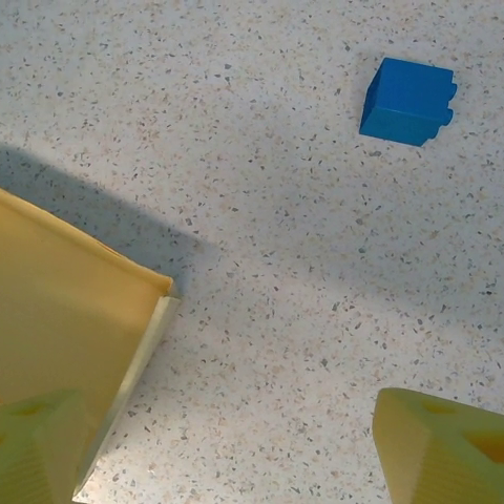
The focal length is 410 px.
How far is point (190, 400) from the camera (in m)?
0.228
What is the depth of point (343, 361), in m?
0.228
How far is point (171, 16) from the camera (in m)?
0.273
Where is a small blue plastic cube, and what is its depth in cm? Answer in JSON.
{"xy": [407, 101], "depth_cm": 22.1}
